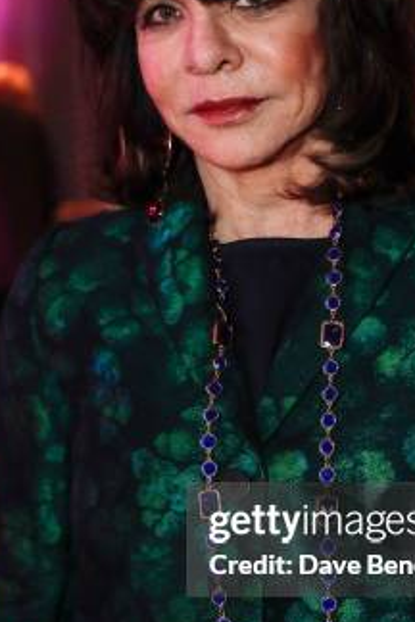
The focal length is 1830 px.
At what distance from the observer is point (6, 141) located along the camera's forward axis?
218 inches

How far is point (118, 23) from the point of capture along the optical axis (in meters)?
1.33

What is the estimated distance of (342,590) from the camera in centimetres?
118

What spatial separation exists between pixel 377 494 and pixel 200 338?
0.16 m

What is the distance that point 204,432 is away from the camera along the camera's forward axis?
1208mm

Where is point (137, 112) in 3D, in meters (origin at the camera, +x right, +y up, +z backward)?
(-0.05, 0.15, -1.38)

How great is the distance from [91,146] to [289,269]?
0.24 m

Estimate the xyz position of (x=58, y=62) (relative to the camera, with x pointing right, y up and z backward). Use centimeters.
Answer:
(-49, 82, -606)

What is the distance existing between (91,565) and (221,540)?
0.35 feet

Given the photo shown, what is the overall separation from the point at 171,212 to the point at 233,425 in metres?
0.18

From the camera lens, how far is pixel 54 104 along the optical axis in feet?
19.9

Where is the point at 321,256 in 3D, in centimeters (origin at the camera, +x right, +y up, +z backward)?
(8, 4, -125)

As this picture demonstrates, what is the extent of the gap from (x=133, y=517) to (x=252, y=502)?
0.08 meters

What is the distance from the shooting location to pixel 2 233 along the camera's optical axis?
5536mm

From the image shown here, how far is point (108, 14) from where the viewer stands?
51.9 inches

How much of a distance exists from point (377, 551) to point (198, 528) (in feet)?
0.39

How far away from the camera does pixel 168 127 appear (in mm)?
1368

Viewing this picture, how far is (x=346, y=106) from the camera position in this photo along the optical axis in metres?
1.26
